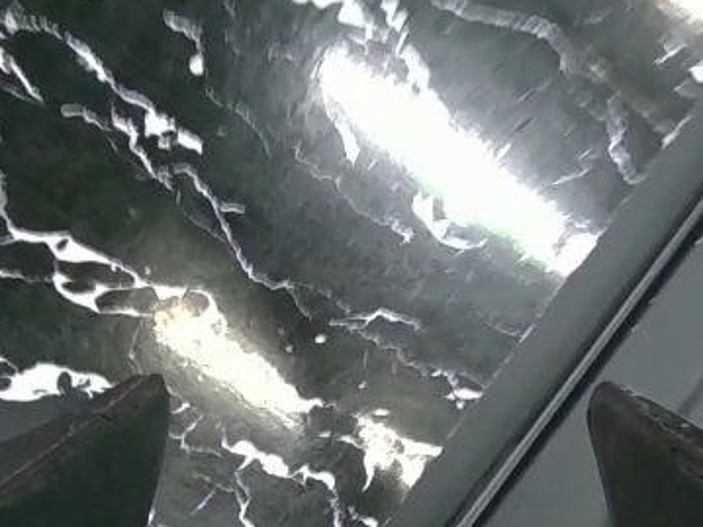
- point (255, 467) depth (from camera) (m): 0.362
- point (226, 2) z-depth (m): 0.334
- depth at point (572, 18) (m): 0.352
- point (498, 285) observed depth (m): 0.365
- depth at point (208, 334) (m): 0.351
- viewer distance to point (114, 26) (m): 0.330
